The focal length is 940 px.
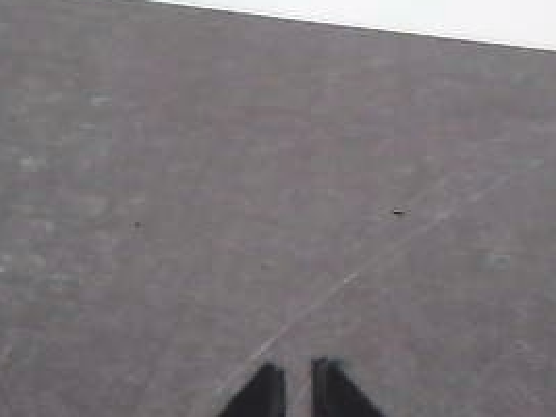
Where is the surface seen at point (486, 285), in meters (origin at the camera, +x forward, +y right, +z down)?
(0.426, 0.095, 0.035)

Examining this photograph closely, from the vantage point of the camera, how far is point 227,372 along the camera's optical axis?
35.4cm

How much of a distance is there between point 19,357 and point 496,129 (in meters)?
0.35

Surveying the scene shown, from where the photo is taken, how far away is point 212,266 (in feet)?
1.36

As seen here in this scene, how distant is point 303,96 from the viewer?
1.955ft

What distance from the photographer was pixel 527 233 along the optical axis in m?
0.47

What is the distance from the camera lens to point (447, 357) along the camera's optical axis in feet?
1.24

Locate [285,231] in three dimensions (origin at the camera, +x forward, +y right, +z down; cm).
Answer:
(44.7, 0.3, 1.1)

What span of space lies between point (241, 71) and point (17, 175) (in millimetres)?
202

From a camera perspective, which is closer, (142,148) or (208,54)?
(142,148)

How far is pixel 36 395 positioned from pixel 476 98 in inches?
15.48

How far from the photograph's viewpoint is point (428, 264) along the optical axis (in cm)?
43.5

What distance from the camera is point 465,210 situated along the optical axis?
1.591ft

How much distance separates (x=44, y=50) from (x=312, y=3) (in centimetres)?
21.8

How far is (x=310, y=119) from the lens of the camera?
1.849 feet

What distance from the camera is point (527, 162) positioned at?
1.791 ft

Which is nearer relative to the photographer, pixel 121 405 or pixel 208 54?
pixel 121 405

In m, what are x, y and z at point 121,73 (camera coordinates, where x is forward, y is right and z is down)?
(0.590, -0.099, -0.085)

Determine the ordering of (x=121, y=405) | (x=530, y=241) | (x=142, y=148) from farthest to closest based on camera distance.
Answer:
1. (x=142, y=148)
2. (x=530, y=241)
3. (x=121, y=405)

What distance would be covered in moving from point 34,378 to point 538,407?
186mm

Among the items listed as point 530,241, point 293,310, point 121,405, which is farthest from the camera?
point 530,241

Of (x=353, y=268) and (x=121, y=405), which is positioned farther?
(x=353, y=268)

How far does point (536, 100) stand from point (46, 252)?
37.2 cm
